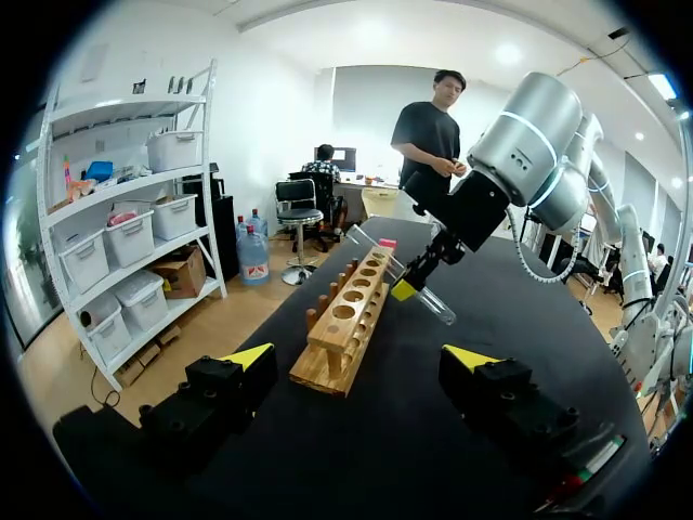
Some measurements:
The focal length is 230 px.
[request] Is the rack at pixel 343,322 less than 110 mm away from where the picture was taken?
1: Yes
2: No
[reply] 2
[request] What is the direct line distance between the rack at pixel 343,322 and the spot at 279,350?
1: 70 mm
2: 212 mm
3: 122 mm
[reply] 3
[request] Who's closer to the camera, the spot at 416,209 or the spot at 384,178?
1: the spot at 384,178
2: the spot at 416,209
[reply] 2
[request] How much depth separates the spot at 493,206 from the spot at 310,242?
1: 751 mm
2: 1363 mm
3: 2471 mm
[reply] 3
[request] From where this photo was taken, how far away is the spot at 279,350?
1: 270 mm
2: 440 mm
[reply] 1
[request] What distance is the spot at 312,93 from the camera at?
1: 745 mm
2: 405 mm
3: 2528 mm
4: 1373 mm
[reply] 3
